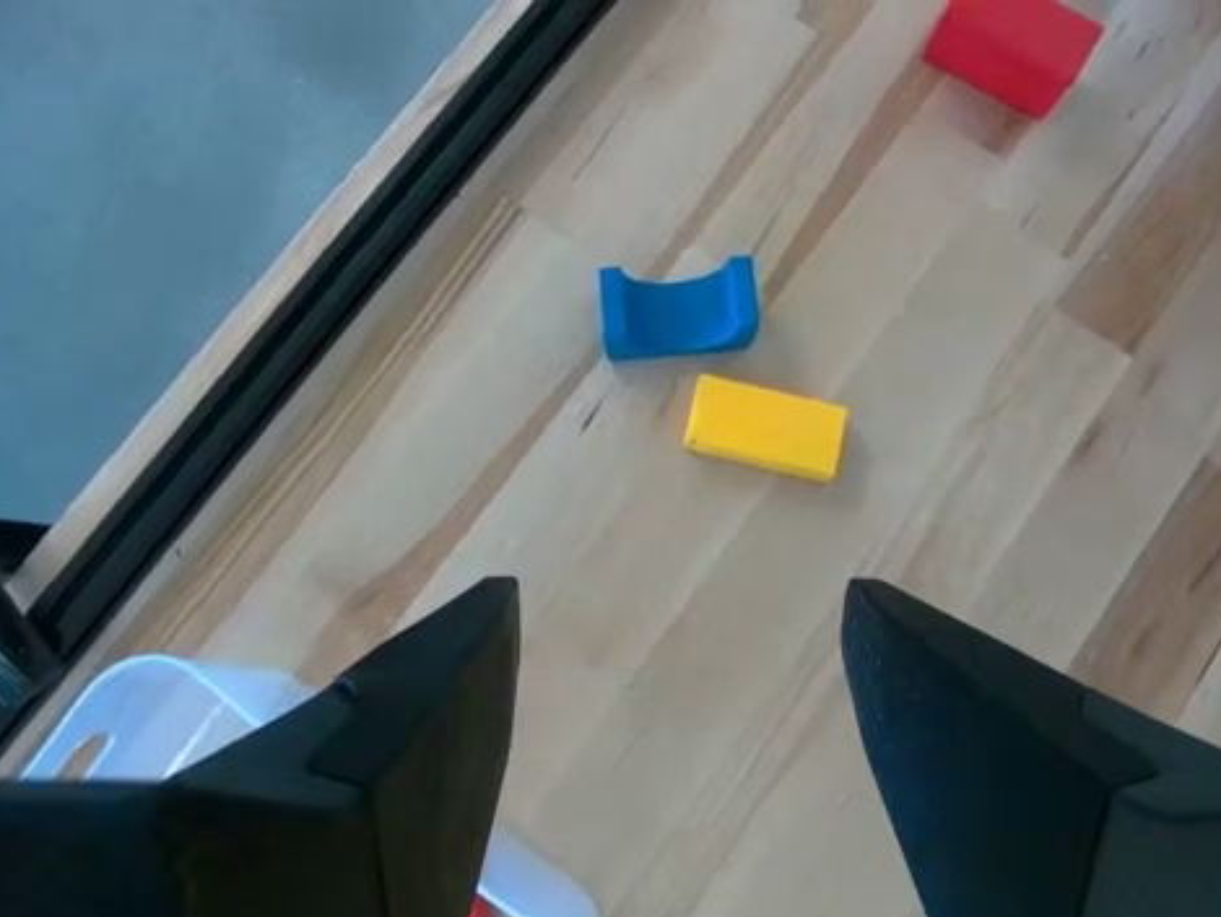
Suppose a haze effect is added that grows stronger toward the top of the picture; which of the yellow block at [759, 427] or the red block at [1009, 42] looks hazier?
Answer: the red block
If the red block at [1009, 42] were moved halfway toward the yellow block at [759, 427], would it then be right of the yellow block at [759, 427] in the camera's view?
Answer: yes
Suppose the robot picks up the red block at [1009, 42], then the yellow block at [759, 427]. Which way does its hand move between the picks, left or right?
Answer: left
